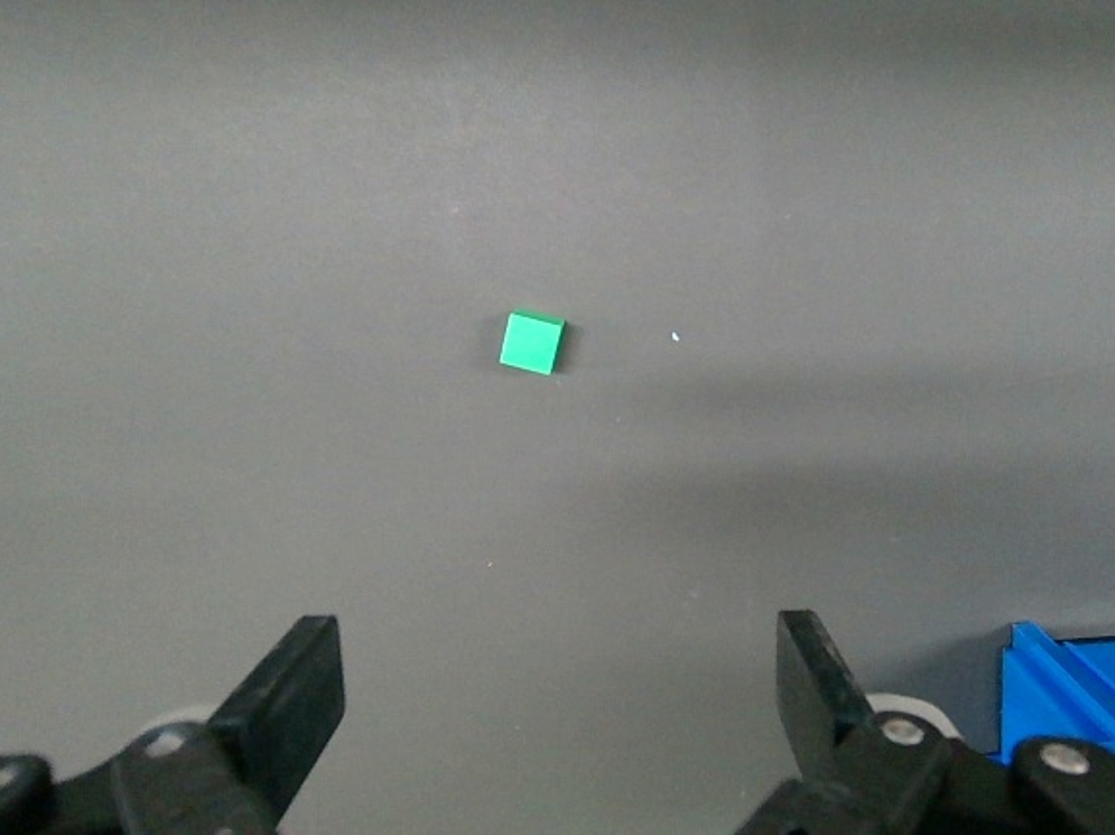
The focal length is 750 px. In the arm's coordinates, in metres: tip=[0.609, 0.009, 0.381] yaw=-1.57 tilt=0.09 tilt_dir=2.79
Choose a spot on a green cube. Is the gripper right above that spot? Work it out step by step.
Green cube: at (530, 343)
Spot straight below the gripper: (611, 372)
Gap right in the picture ≈ -0.054 m
Gap up in the picture ≈ 0.026 m
Picture right, in the arm's axes = (cos(yaw), sin(yaw)) = (cos(-1.57), sin(-1.57)) = (0.001, -1.000)
Picture up, in the arm's axes = (-sin(yaw), cos(yaw)) = (1.000, 0.001)
Move = gap right · picture right + gap up · picture up = -0.054 · (0.001, -1.000) + 0.026 · (1.000, 0.001) = (0.026, 0.054) m
New position = tip + move = (0.609, 0.009) + (0.026, 0.054) = (0.635, 0.063) m
Length of the move = √(0.026² + 0.054²) = 0.060 m
Lined up (within 0.02 m)? 0.060 ≥ 0.02, so no
